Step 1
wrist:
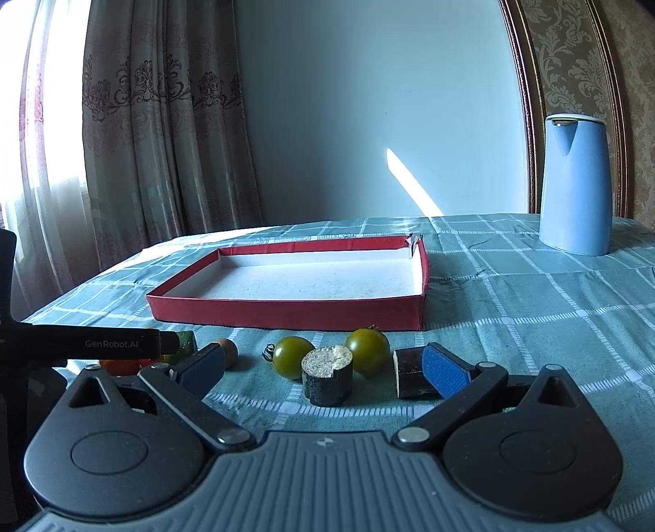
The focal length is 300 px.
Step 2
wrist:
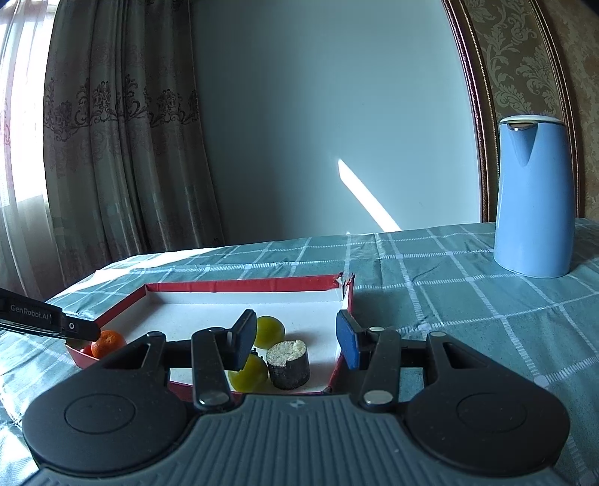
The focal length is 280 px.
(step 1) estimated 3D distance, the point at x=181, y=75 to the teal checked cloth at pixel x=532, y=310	1.316 meters
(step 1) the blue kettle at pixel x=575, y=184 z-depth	0.345 meters
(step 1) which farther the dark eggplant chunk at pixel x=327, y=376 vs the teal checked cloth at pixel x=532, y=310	the teal checked cloth
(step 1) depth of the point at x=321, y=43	1.060 meters
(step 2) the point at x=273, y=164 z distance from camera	1.201 meters
